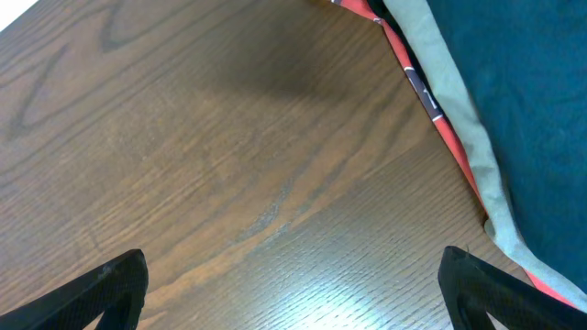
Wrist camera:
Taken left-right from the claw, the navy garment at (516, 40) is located 14 cm right.
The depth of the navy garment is 19 cm.
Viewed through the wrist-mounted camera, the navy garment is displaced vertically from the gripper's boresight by 6 cm up.
